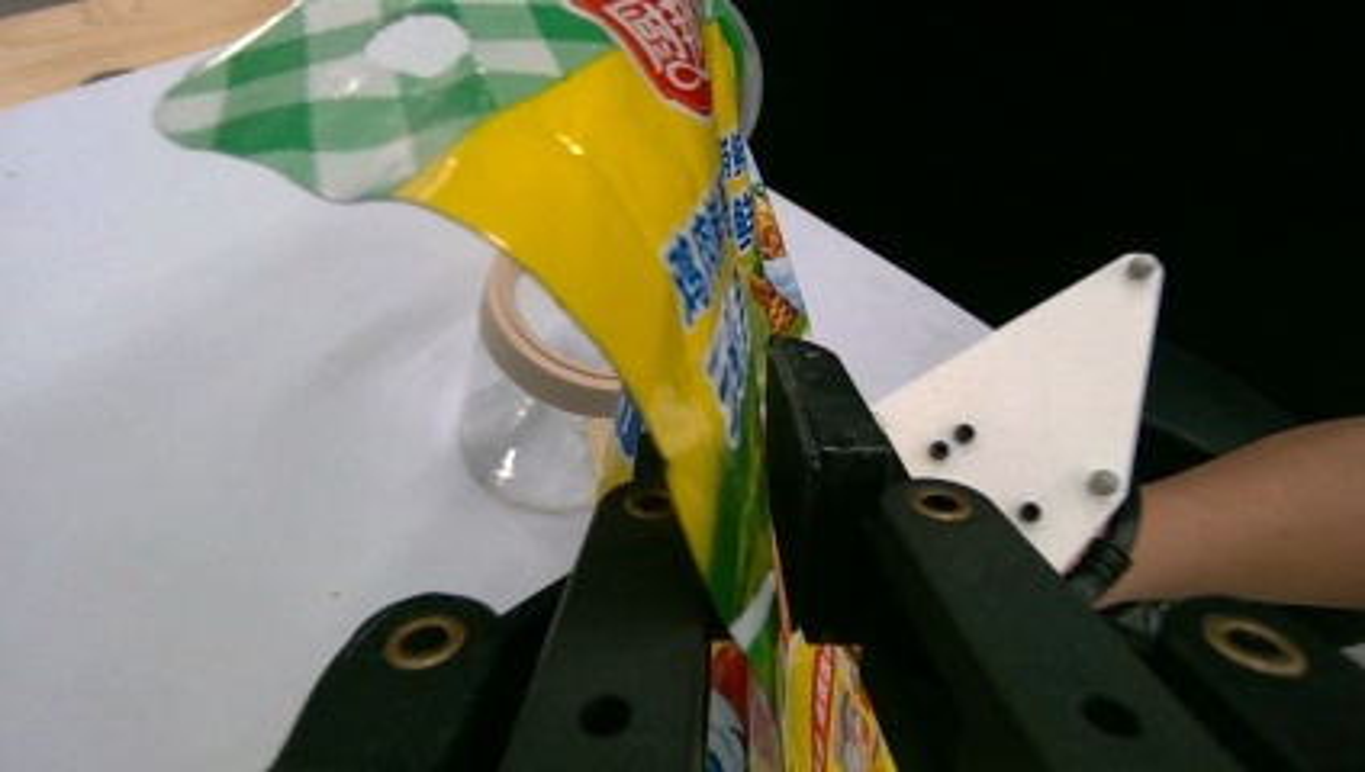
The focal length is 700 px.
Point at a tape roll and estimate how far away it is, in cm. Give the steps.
Position in the image: (571, 384)
Edges: (483, 287), (595, 416)
Apparent size = sqrt((595 - 483)^2 + (416 - 287)^2) = 171 px
Real size: about 5.8 cm
Distance from the camera = focal length * real size / apparent size = 700 * 5.8 / 171 = 23.7 cm
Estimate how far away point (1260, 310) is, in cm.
59.0
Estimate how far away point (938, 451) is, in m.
0.166
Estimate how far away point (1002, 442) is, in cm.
16.2
